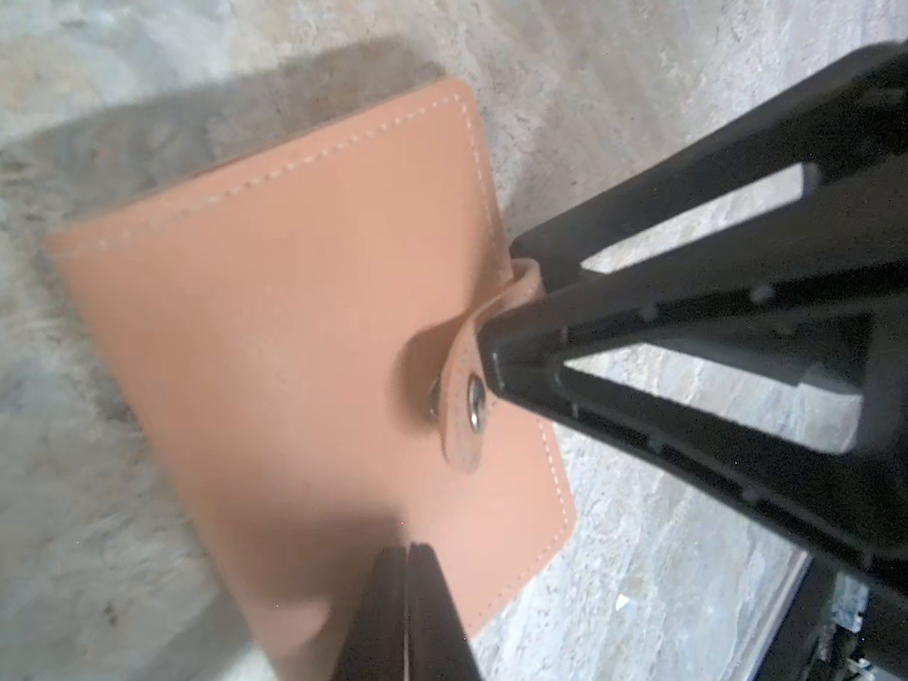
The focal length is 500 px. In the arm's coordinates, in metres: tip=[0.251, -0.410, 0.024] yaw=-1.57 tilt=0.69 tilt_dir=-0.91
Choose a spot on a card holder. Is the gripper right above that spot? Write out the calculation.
Card holder: at (272, 334)
Where the gripper would land: (380, 548)
Error right in the picture ≈ -0.022 m
Error up in the picture ≈ 0.042 m
Picture right, in the arm's axes = (cos(yaw), sin(yaw)) = (cos(-1.57), sin(-1.57)) = (0.001, -1.000)
Picture up, in the arm's axes = (-sin(yaw), cos(yaw)) = (1.000, 0.001)
Move = error right × picture right + error up × picture up = -0.022 × (0.001, -1.000) + 0.042 × (1.000, 0.001) = (0.042, 0.022) m
New position = tip + move = (0.251, -0.410) + (0.042, 0.022) = (0.293, -0.388) m
Length of the move = √(0.042² + 0.022²) = 0.047 m
Lined up (within 0.02 m)? 0.047 ≥ 0.02, so no
